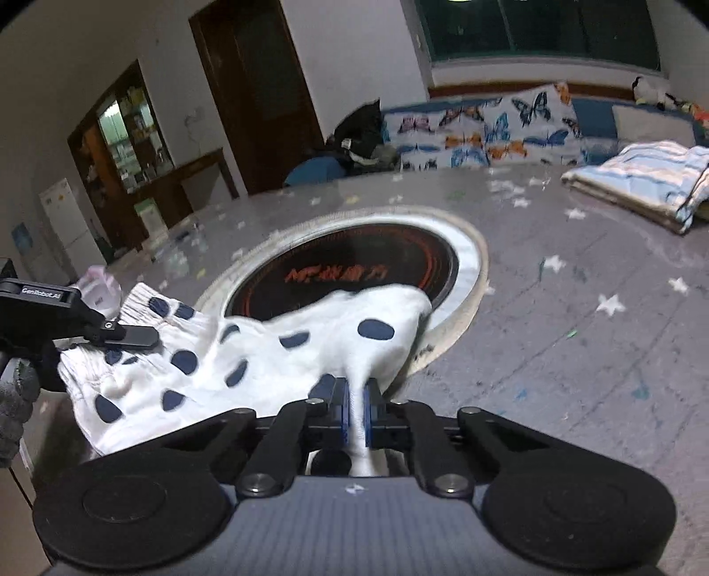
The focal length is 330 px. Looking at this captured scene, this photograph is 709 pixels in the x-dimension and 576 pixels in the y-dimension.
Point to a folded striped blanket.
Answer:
[643, 177]

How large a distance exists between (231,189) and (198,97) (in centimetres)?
85.9

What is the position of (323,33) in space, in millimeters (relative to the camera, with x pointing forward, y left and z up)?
(1507, 193, 1692)

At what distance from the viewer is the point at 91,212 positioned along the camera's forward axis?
3.114 metres

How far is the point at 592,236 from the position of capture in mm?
249

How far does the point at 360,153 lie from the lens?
149.4 cm

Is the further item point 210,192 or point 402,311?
point 210,192

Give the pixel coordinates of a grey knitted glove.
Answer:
(18, 399)

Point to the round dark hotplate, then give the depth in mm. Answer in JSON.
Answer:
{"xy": [355, 274], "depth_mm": 300}

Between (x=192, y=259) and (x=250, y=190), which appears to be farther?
(x=250, y=190)

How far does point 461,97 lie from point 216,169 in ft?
6.312

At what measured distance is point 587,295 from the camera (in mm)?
194

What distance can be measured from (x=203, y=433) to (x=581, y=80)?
8.456 feet

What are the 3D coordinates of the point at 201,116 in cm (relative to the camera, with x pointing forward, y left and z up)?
(211.3, 122.2, 153.2)

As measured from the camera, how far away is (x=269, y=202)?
609mm

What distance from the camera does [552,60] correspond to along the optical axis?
4.745 feet

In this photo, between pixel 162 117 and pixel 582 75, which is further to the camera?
pixel 162 117

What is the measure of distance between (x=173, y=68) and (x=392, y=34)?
182.6 cm

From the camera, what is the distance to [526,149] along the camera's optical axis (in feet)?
4.437

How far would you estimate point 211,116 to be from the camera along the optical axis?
2.097m
